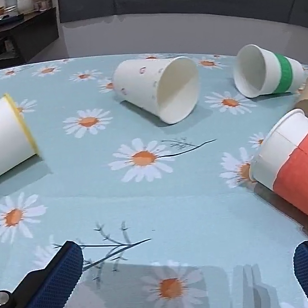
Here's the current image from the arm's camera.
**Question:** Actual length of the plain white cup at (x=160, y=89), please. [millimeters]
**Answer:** 102

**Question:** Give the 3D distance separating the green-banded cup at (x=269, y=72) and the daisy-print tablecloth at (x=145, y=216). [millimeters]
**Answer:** 242

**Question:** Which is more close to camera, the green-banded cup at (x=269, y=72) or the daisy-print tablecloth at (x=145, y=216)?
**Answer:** daisy-print tablecloth

